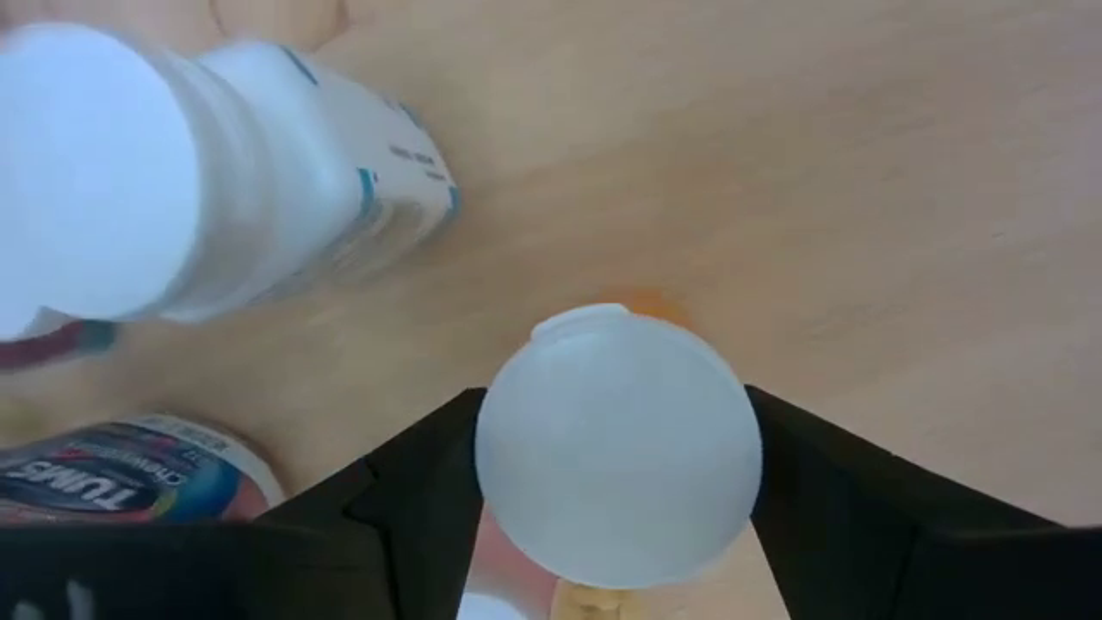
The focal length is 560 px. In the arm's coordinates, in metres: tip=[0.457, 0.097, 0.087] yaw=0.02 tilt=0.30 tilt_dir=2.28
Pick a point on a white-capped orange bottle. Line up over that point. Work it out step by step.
White-capped orange bottle: pixel (615, 438)
Where the gripper would land: (608, 412)
Gap right in the image ≈ 0.004 m
Gap up in the image ≈ 0.004 m
Image right, in the arm's axes = (cos(yaw), sin(yaw)) = (cos(0.02), sin(0.02)) = (1.000, 0.020)
Image up, in the arm's axes = (-sin(yaw), cos(yaw)) = (-0.020, 1.000)
Move = gap right × image right + gap up × image up = 0.004 × (1.000, 0.020) + 0.004 × (-0.020, 1.000) = (0.004, 0.004) m
New position = tip + move = (0.457, 0.097) + (0.004, 0.004) = (0.461, 0.101) m
Length of the move = √(0.004² + 0.004²) = 0.006 m
Lined up to begin with (within 0.02 m)? 0.006 < 0.02, so yes
